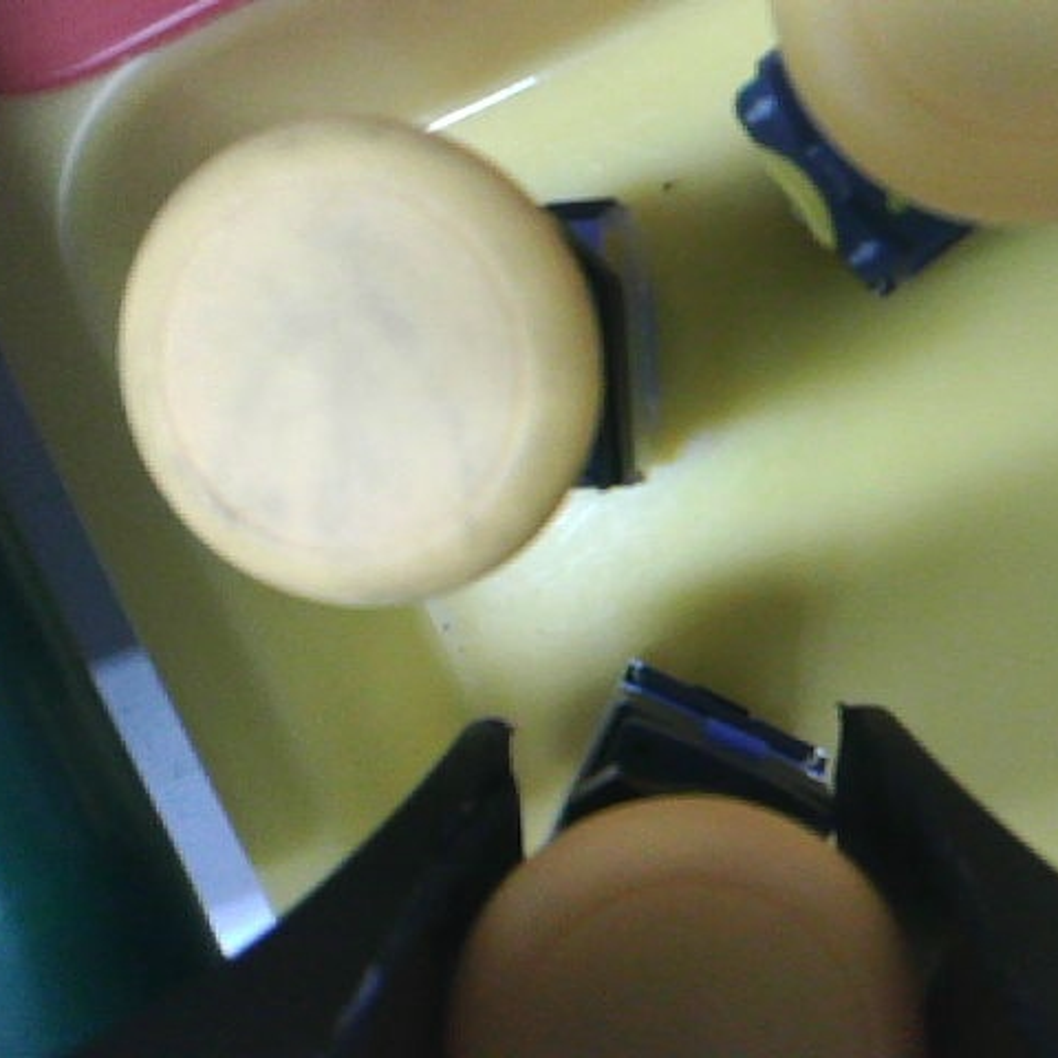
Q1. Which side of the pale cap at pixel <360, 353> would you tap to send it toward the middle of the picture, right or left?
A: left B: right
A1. A: left

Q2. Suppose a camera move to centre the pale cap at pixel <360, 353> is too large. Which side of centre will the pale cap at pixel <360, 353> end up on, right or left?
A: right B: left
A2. A: right

